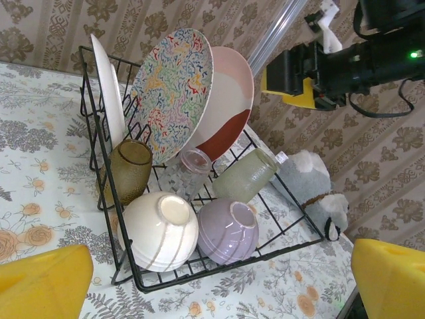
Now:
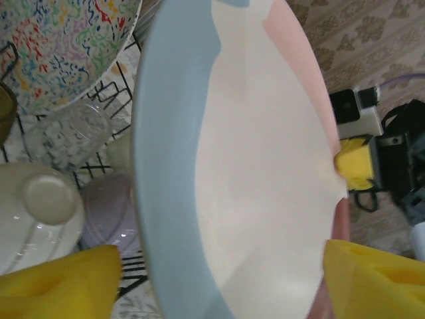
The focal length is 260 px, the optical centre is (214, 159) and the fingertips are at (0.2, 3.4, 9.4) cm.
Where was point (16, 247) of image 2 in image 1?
[159, 238]
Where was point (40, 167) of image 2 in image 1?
[167, 192]
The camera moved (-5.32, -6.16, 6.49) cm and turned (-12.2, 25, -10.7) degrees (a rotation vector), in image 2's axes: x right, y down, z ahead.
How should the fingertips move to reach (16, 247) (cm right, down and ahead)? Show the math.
Match in image 1: (159, 238)
Lens distortion: small
With the camera's turn undone = (159, 238) rotated by (12.2, -25, 10.7) degrees = (12, 165)
Shift in y = 165 - 247 = -82 px
Pixels from centre = 165 - 159 = 6 px
Depth = (focal length * move down - pixels from centre * move ahead) / shift = (260 * (-6.16) - 6 * 6.49) / (-82) = (-1601.6 - 38.94) / (-82) = -1640.54 / (-82) = 20.0 cm
Right of the camera: about -15.5 cm
Down from the camera: about 6.8 cm
From the fingertips = (right, down, depth) - fingertips = (-15.5, 6.8, 20.0) - (0.2, 3.4, 9.4) = (-15.7, 3.4, 10.6) cm
Would the fingertips close on that exact spot? no
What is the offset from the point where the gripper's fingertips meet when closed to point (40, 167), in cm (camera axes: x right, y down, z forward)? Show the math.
Match in image 1: (167, 192)
Lens distortion: small
With the camera's turn undone = (167, 192) rotated by (12.2, -25, 10.7) degrees = (29, 113)
Shift in y = 113 - 167 = -54 px
Pixels from centre = 113 - 159 = -46 px
Depth = (focal length * move down - pixels from centre * move ahead) / shift = (260 * (-6.16) - (-46) * 6.49) / (-54) = (-1601.6 - (-298.54)) / (-54) = -1303.06 / (-54) = 24.1 cm
Right of the camera: about -16.4 cm
Down from the camera: about 0.7 cm
From the fingertips = (right, down, depth) - fingertips = (-16.4, 0.7, 24.1) - (0.2, 3.4, 9.4) = (-16.6, -2.7, 14.7) cm
Would the fingertips close on that exact spot? no
